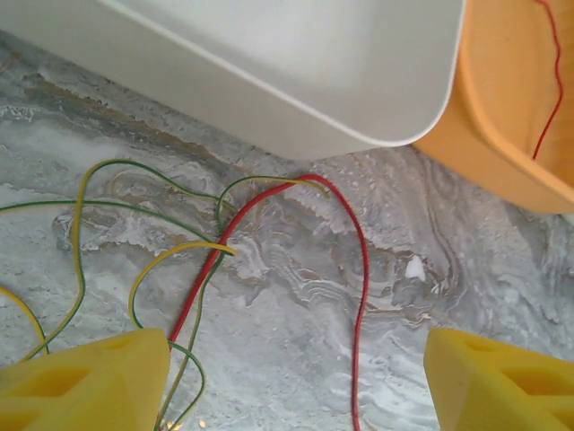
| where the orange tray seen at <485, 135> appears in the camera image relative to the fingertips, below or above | above |
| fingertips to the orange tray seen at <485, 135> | 0.17 m |
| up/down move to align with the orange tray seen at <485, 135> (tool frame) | 0.03 m up |
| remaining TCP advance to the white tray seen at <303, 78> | 0.16 m |
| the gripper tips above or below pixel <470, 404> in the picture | above |
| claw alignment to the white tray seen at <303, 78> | 0.00 m to the right and 0.05 m up |
